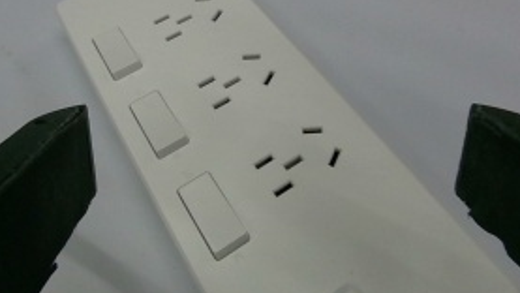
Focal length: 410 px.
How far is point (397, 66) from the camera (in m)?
0.203
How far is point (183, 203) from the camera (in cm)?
14.7
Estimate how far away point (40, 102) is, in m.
0.203
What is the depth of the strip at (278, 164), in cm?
15.5
